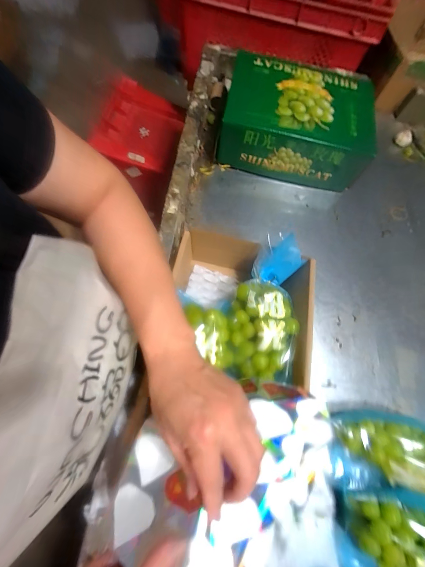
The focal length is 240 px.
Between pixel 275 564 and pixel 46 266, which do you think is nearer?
pixel 46 266

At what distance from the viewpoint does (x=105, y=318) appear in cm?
22.4

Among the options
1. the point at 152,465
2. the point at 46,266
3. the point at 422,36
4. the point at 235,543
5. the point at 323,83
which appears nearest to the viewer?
the point at 46,266

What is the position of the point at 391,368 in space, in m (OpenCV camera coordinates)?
(0.372, 0.175, 0.503)

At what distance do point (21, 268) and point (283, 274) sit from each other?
1.308ft

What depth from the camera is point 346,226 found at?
61.4 centimetres

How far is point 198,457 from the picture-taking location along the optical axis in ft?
0.574

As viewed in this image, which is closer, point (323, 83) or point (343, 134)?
point (343, 134)

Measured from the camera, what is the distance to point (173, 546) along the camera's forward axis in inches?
6.98

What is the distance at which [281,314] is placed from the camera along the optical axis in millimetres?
398

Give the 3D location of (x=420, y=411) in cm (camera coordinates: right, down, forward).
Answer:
(40.7, 25.0, 47.6)

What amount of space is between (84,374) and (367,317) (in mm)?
561

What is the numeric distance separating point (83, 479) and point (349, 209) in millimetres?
737

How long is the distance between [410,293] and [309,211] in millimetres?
305

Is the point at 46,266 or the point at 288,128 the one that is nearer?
the point at 46,266

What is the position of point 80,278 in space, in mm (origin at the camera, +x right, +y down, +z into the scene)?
(-103, -4, 189)

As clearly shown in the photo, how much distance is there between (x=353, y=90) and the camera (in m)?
0.611

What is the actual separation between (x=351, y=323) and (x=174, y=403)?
0.476 metres

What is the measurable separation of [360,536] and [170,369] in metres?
0.419

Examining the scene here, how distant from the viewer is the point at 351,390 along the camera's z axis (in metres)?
0.482

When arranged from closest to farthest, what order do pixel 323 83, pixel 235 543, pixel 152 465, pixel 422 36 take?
1. pixel 235 543
2. pixel 152 465
3. pixel 323 83
4. pixel 422 36

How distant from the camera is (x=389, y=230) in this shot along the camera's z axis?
2.021 feet

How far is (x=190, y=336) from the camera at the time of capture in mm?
233
